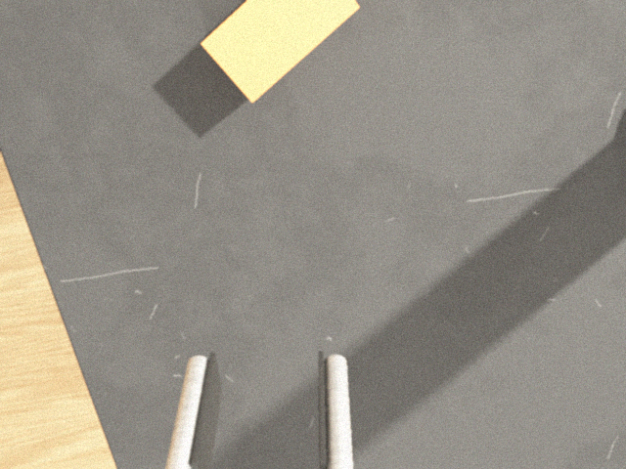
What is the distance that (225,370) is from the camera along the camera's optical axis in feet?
1.230

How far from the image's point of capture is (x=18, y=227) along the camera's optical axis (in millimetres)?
1177

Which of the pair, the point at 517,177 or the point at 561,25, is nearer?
the point at 561,25

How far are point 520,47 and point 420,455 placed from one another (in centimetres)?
28.6

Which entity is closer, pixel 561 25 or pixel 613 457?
pixel 561 25

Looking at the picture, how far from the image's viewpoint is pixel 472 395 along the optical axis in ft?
1.310

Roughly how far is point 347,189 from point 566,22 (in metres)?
0.156

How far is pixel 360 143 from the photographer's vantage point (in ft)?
1.095

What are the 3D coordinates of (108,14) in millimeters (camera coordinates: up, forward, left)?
(117, 299, 109)

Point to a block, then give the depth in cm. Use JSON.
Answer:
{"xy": [272, 38], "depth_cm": 27.7}

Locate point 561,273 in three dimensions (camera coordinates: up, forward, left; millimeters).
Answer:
(-26, 374, -165)

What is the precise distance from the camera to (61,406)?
1.322 m

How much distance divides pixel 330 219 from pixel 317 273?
0.119ft

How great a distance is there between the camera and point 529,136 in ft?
1.122

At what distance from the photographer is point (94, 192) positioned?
12.96 inches

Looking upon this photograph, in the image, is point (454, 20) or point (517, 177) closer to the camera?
point (454, 20)

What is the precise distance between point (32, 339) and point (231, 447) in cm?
104.0

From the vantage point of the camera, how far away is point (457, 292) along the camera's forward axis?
37.2 centimetres
